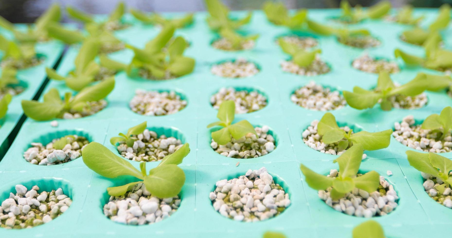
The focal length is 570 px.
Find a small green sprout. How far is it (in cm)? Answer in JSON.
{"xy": [152, 180], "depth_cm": 32.4}
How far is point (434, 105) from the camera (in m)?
0.424
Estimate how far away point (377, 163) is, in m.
0.356
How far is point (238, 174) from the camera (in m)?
0.352
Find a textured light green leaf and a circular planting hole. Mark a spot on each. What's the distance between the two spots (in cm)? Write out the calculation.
Textured light green leaf: pixel (107, 162), depth ≈ 33.8 cm
Circular planting hole: pixel (363, 200), depth ≈ 33.1 cm
Gap across the image ≈ 15.2 cm
Depth gap = 33.8 - 33.1 = 0.7 cm
Total distance = √(gap across the image² + depth gap²) = √(15.2² + 0.7²) = 15.2 cm
